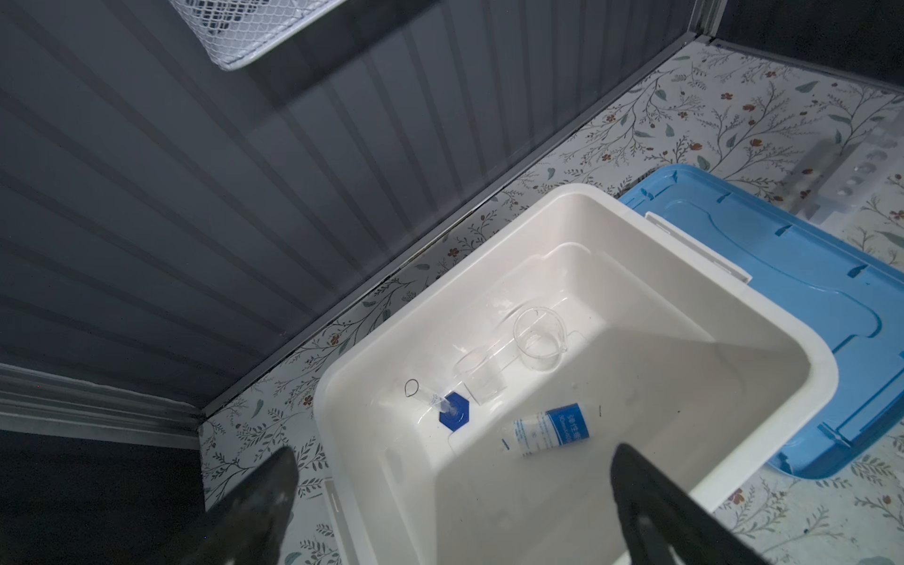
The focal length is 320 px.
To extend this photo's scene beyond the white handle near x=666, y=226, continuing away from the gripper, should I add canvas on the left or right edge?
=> Right
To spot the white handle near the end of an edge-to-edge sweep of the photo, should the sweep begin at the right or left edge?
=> Left
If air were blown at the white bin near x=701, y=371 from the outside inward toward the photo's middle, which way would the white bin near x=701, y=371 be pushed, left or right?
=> Left
